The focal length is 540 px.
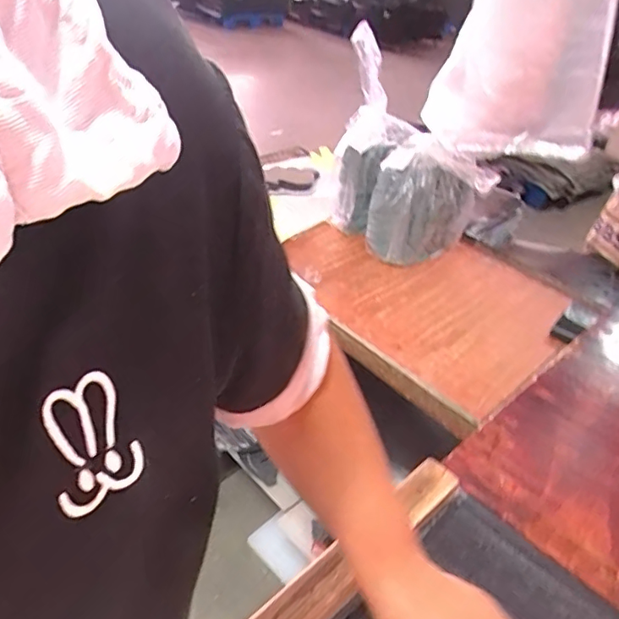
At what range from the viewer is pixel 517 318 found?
3.526 ft

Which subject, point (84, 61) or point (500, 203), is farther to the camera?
point (500, 203)

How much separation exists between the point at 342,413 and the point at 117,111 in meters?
0.249

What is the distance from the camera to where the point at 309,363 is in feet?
1.164

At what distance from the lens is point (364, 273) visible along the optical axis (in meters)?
1.170

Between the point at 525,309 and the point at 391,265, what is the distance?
0.283 m

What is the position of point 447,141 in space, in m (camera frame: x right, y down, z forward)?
(0.235, -0.285, 0.918)

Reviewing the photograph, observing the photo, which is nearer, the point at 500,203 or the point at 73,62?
the point at 73,62

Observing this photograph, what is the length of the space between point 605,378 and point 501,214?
1.676 meters

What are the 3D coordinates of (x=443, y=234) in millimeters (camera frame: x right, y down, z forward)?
(291, -163, 1175)

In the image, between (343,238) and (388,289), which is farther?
(343,238)

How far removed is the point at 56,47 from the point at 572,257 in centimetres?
224.0

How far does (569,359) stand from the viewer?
2.112 feet

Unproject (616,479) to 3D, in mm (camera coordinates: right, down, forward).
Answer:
(288, 159, 506)

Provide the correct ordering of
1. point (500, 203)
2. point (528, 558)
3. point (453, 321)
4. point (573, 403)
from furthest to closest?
1. point (500, 203)
2. point (453, 321)
3. point (573, 403)
4. point (528, 558)

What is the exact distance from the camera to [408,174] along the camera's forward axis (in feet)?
3.468

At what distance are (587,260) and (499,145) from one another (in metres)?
1.389

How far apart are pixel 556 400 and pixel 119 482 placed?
53.1cm

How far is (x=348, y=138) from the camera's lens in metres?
1.208

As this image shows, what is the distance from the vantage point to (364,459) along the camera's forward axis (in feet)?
1.128

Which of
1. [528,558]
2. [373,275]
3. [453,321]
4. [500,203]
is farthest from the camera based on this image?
[500,203]

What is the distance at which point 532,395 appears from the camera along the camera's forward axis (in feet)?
1.944

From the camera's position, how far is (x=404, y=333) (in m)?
0.965
